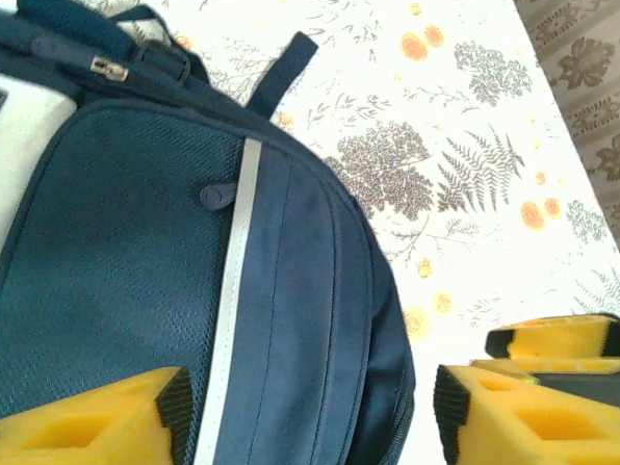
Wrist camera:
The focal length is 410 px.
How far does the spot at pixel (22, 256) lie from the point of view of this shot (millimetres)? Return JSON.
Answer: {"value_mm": 177}
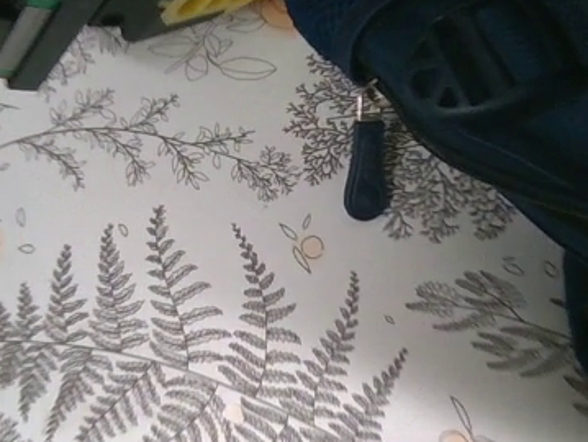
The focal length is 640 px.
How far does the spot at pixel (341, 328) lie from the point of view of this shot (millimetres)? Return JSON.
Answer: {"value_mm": 196}
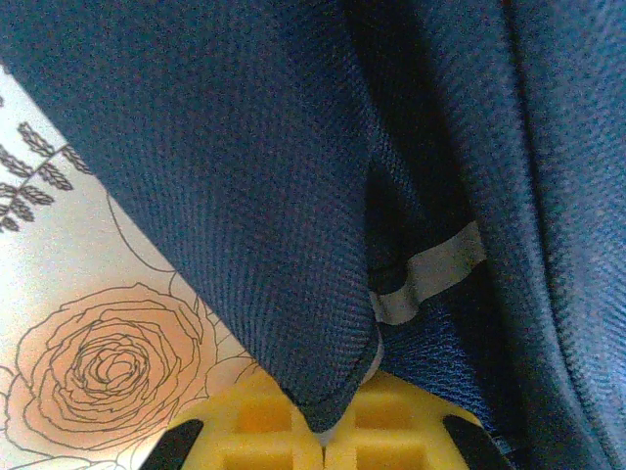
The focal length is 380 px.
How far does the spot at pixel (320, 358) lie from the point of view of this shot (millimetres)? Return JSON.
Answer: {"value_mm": 68}
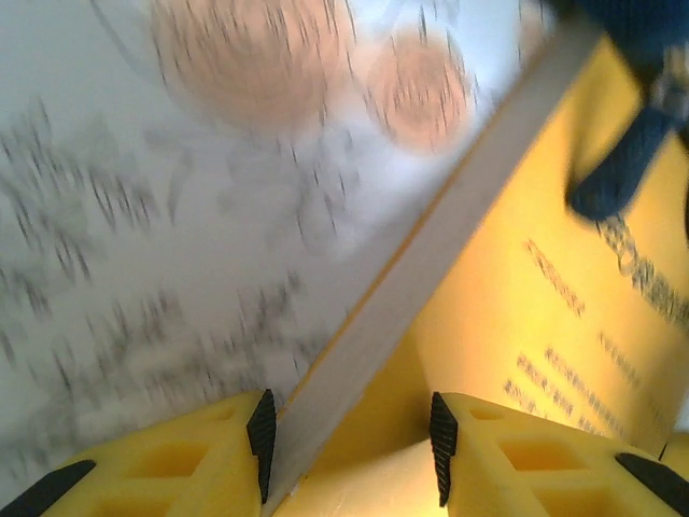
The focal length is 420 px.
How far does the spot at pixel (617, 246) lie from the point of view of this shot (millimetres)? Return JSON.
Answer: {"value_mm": 122}
